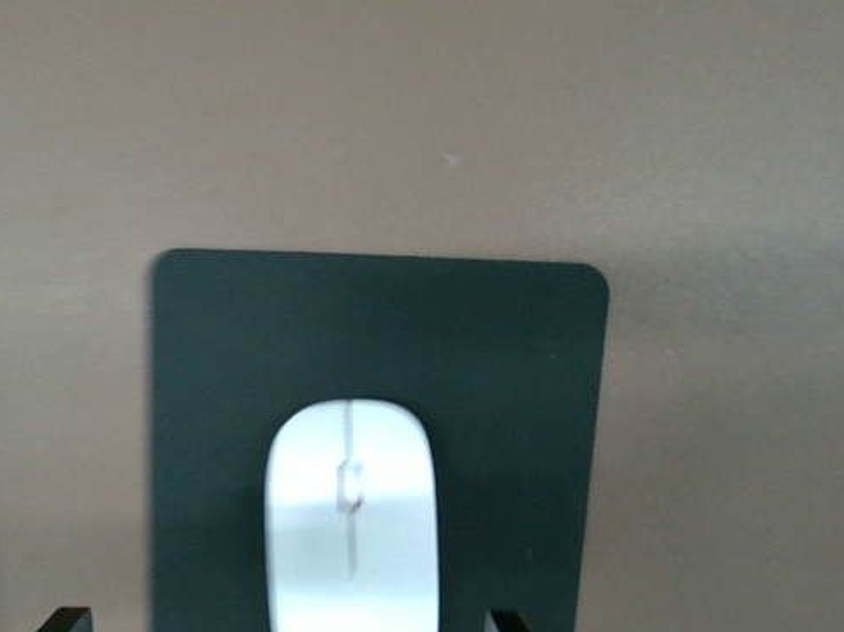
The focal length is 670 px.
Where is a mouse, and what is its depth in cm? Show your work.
Pixel: (350, 479)
Endpoints: (265, 556), (435, 550)
Apparent size = sqrt((435 - 265)^2 + (556 - 550)^2) = 170 px
Actual size: about 5.8 cm
Distance from the camera = focal length * actual size / apparent size = 670 * 5.8 / 170 = 22.9 cm
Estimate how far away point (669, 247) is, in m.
0.23
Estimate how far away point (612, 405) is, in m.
0.24
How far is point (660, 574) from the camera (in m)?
0.25
